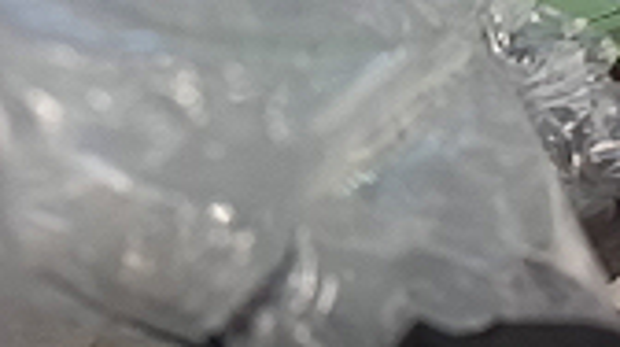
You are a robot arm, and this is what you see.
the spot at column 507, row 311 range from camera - 12.2 centimeters
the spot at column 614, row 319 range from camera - 8.2 centimeters
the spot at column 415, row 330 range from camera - 7.4 centimeters
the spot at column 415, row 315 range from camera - 13.7 centimeters
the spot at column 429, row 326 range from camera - 7.4 centimeters
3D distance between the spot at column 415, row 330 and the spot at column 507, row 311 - 6.9 centimeters
